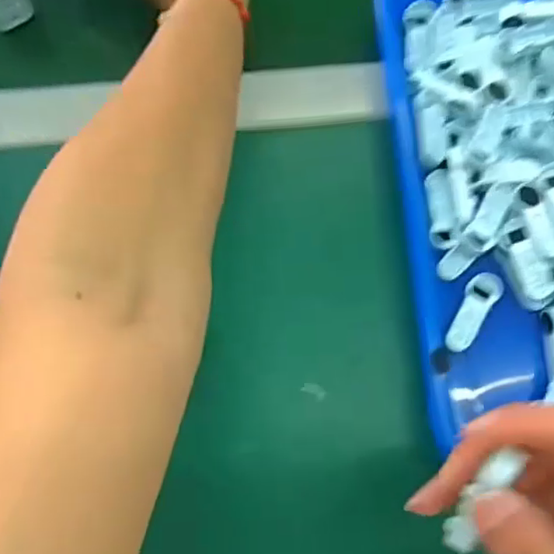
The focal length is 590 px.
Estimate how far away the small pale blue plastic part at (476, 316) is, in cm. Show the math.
Edge pixels: (494, 273), (447, 351)
Physical span ~ 5.6 cm
Apparent span = sqrt((494 - 447)**2 + (351 - 273)**2) = 91 px
Depth = focal length * physical span / apparent span = 590 * 5.6 / 91 = 36.3 cm
